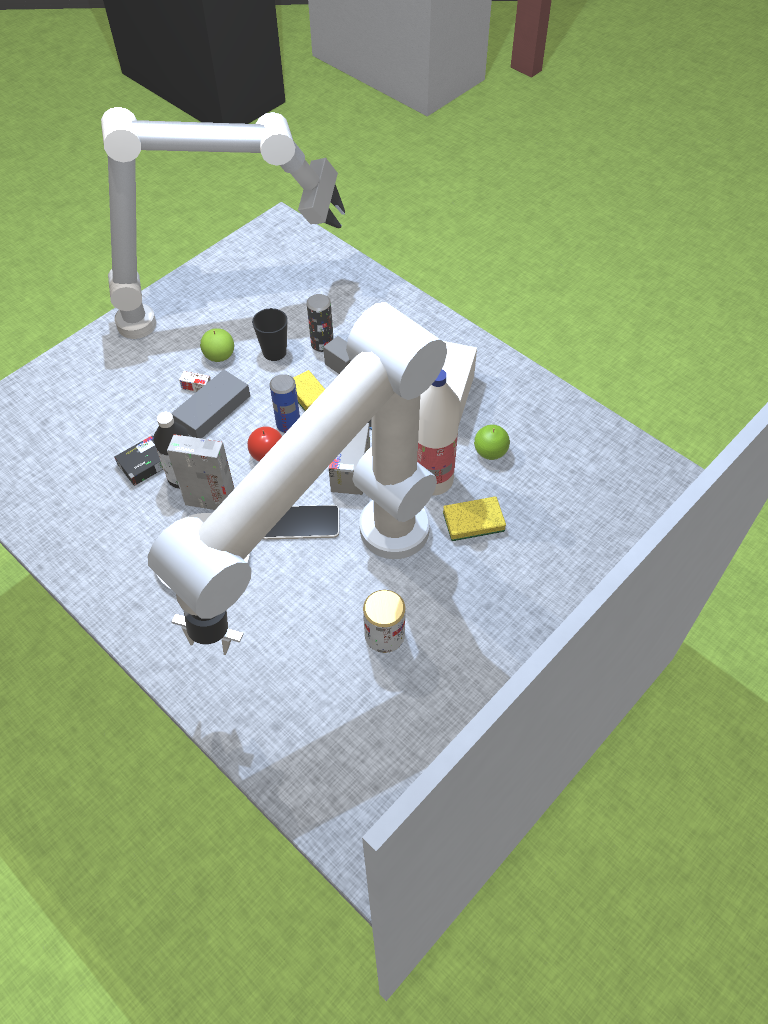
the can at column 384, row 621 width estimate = 0.2 ft
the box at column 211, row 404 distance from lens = 6.4 ft
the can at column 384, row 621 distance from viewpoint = 5.1 ft
